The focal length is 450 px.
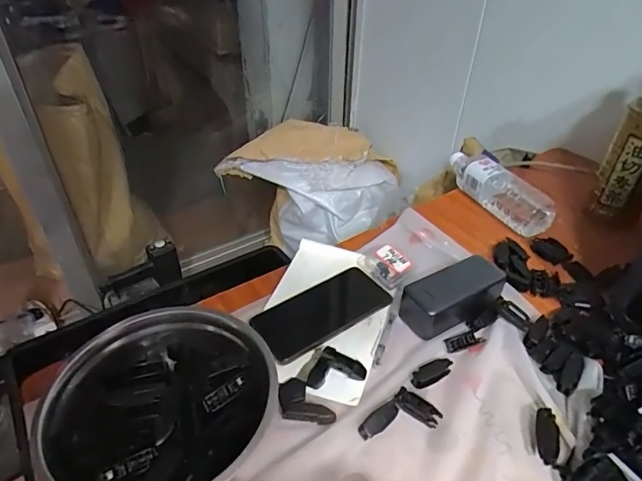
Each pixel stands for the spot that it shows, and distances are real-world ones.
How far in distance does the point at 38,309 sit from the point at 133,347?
0.920m

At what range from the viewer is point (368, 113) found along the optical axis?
1404 mm

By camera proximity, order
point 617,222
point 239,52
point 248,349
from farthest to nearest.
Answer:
point 239,52, point 617,222, point 248,349

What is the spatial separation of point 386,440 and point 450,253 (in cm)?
27.9

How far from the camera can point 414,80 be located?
1380 mm

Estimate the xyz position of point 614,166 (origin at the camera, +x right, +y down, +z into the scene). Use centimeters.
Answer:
(43.3, -10.9, 65.8)

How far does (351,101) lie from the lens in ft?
4.487

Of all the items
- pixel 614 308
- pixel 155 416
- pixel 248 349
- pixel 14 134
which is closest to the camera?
pixel 155 416

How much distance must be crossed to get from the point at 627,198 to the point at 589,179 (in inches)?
3.72

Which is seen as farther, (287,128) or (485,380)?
(287,128)

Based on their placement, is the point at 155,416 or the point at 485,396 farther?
the point at 485,396

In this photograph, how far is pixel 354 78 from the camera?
52.44 inches

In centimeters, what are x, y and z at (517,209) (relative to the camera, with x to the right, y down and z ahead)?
(30.6, -4.8, 69.4)

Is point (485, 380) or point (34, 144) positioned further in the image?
point (34, 144)

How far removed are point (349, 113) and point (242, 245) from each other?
1.757 feet

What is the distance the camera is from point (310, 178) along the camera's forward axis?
1.204 meters

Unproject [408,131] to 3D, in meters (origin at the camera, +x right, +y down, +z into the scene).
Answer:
(0.287, -0.361, 1.476)

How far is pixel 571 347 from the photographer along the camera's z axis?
502mm

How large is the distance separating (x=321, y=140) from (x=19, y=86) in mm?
680

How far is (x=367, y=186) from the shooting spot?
1.208 meters

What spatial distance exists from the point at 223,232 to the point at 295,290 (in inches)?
48.85

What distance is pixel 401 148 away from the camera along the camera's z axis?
1.499 m

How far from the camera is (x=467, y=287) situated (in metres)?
0.536
